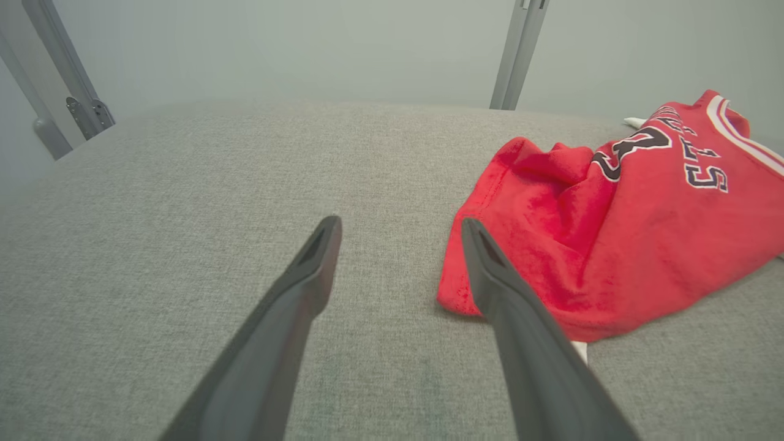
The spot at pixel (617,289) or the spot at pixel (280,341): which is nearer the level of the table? the spot at pixel (617,289)
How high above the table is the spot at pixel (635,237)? 32 mm
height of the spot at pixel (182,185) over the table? 0 mm
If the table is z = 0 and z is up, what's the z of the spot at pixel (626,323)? 16 mm
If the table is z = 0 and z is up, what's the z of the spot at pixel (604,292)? 22 mm
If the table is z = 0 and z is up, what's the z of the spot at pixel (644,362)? 0 mm
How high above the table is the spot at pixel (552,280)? 16 mm
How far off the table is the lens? 164 mm
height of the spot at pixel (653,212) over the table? 38 mm
